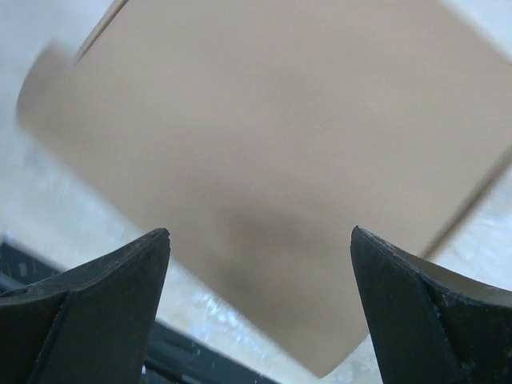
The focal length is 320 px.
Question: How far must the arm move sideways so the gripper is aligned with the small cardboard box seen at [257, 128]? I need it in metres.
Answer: 0.002 to the left

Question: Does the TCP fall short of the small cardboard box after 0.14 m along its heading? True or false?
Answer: false

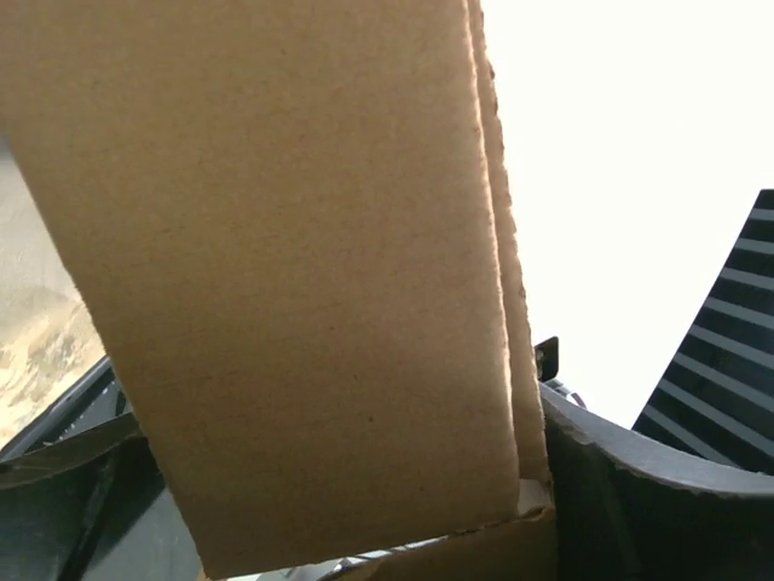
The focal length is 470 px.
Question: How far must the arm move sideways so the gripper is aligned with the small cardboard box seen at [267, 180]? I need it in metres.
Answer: 0.013 to the left

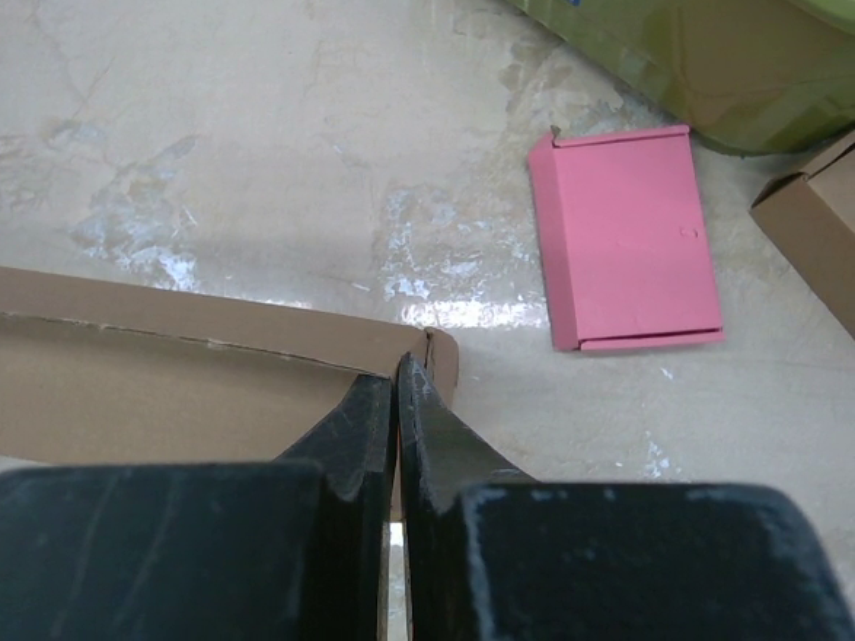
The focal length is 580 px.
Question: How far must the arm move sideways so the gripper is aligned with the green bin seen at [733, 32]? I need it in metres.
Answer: 0.149 to the right

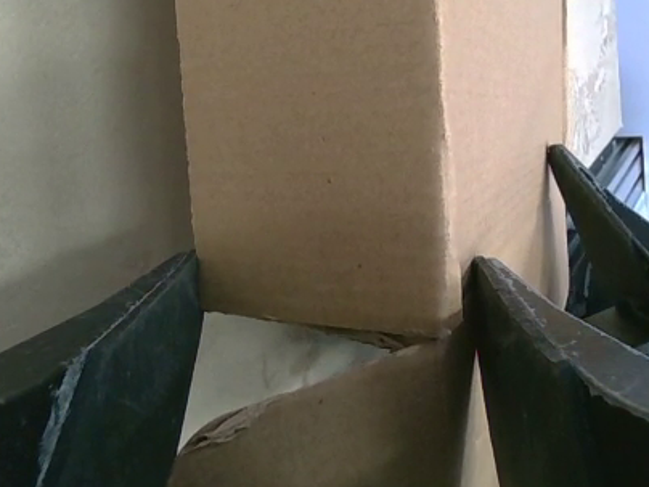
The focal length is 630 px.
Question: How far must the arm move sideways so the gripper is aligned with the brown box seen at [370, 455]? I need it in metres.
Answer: 0.008 to the right

